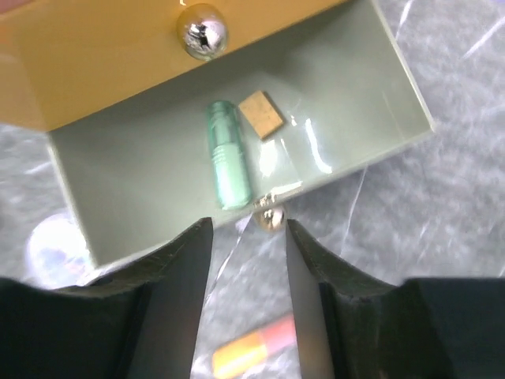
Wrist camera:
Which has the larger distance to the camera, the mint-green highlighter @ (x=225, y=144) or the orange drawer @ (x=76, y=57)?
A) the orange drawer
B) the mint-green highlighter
B
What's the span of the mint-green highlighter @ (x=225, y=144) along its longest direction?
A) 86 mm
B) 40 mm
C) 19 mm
A
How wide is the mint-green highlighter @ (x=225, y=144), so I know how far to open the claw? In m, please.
0.026 m
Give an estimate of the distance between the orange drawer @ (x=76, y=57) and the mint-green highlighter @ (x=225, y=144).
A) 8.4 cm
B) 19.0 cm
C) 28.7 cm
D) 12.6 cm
D
